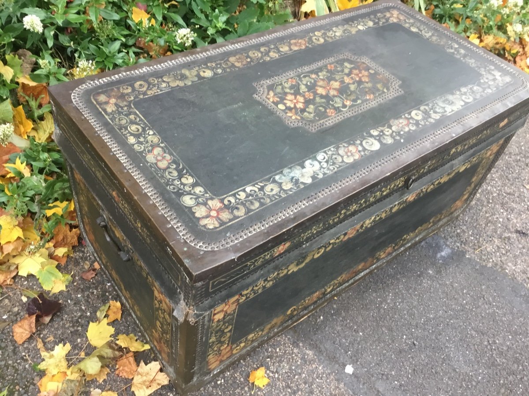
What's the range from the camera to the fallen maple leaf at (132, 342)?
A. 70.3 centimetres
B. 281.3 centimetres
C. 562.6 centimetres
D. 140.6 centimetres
D. 140.6 centimetres

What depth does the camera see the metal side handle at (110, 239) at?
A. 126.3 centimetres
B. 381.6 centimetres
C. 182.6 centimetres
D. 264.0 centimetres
A. 126.3 centimetres

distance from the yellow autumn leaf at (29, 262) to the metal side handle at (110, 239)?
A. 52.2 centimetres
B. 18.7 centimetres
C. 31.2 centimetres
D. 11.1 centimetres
C. 31.2 centimetres

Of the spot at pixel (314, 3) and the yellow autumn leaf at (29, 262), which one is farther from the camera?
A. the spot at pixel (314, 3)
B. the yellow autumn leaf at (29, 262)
A. the spot at pixel (314, 3)

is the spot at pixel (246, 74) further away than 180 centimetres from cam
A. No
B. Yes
A. No

